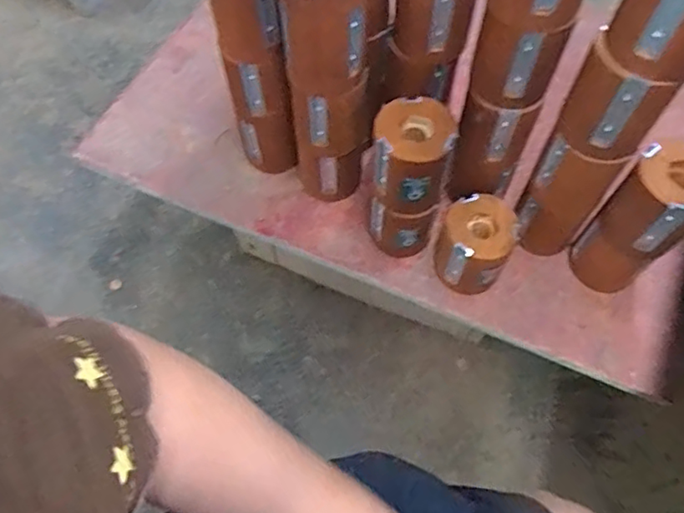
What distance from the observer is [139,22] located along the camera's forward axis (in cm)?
148.8

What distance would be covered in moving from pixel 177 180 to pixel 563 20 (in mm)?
502

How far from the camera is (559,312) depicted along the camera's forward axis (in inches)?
26.21

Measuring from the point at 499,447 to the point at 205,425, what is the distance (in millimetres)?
816

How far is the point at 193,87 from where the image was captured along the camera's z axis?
821mm

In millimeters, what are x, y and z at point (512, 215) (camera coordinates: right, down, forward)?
(180, -43, 597)

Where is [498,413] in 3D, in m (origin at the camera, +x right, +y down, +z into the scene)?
(0.278, 0.279, 1.031)

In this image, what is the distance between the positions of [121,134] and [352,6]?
0.444 m

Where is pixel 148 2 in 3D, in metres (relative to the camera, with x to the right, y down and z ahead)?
(-0.524, -0.688, 1.506)

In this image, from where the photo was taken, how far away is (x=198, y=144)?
0.772 meters

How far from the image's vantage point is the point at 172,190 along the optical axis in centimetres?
73.9

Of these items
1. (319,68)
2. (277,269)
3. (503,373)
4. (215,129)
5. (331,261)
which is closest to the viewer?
(319,68)

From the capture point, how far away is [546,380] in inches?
41.42

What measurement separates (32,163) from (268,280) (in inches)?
25.60

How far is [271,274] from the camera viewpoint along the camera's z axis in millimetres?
1172

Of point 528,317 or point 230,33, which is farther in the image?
point 528,317

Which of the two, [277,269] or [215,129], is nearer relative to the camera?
[215,129]

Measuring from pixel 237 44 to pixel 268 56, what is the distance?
33mm

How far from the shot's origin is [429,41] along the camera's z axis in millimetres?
551

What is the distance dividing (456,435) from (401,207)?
577mm

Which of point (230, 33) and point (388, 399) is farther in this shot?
point (388, 399)

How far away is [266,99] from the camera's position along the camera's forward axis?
628 mm

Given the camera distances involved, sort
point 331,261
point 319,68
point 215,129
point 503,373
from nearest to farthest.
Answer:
point 319,68 < point 331,261 < point 215,129 < point 503,373
